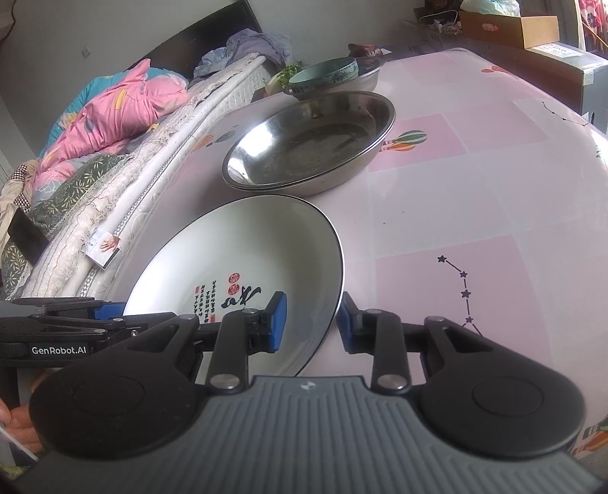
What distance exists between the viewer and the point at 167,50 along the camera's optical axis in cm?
163.2

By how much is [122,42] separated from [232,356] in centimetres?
264.6

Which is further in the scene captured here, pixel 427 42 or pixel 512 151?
pixel 427 42

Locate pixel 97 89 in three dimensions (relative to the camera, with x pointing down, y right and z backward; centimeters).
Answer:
(-66.1, -96.8, -91.4)

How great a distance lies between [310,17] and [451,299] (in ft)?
6.55

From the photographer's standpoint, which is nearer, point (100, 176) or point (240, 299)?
point (240, 299)

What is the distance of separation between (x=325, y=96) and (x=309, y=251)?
244 mm

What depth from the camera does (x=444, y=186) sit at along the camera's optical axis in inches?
8.44

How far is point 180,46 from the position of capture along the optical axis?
5.295 ft

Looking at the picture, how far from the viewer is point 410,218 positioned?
0.20m

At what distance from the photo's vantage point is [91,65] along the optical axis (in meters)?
1.64

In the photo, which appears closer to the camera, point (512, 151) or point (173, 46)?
point (512, 151)

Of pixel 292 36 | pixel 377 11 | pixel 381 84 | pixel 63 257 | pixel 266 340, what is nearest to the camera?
pixel 266 340

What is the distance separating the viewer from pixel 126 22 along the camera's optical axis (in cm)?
144.0

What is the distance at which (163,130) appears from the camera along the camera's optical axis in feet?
2.07

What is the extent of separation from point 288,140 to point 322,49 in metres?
1.73

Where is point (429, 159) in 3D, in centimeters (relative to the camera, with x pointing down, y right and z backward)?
(-6.8, 11.4, -24.3)

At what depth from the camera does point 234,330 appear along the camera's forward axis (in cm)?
8.0

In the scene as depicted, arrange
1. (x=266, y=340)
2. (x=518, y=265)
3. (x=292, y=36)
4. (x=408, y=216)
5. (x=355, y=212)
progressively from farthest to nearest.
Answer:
(x=292, y=36), (x=355, y=212), (x=408, y=216), (x=518, y=265), (x=266, y=340)

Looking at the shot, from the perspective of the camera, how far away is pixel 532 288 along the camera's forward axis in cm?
12.9

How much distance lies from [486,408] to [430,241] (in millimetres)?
154

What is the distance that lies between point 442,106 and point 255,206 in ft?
0.89

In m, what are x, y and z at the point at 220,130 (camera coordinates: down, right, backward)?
(-0.214, -0.183, -0.551)
